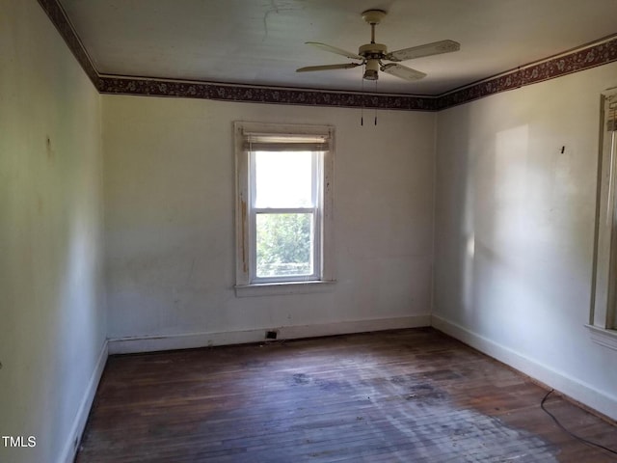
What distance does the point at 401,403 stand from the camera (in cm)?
322

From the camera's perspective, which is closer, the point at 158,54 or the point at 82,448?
the point at 82,448

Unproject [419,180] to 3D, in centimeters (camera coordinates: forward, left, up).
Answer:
(491, -122, 55)

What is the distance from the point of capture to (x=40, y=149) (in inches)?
80.4

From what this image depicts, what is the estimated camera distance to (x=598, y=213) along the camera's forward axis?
10.1 ft

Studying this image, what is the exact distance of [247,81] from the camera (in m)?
4.18

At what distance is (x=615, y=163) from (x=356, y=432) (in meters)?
2.43

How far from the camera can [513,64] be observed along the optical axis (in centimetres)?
362

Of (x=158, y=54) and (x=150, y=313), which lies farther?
(x=150, y=313)

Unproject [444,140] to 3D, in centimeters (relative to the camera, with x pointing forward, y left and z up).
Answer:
(477, -145, 97)

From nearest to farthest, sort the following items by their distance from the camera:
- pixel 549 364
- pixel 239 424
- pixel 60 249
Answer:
pixel 60 249
pixel 239 424
pixel 549 364

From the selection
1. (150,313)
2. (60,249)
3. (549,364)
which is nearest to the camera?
(60,249)

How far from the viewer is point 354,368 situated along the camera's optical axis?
12.6 feet

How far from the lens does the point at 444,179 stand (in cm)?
478

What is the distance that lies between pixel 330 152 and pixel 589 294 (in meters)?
2.57

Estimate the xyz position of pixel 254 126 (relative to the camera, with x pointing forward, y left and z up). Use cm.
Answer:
(434, 52, 101)

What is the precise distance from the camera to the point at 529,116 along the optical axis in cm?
364

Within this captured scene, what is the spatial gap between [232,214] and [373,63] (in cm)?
220

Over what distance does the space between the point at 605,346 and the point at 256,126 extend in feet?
11.0

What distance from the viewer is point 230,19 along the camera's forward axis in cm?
264

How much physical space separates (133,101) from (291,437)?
3.11 metres

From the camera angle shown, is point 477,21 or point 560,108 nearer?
point 477,21

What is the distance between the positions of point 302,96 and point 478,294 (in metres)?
2.58
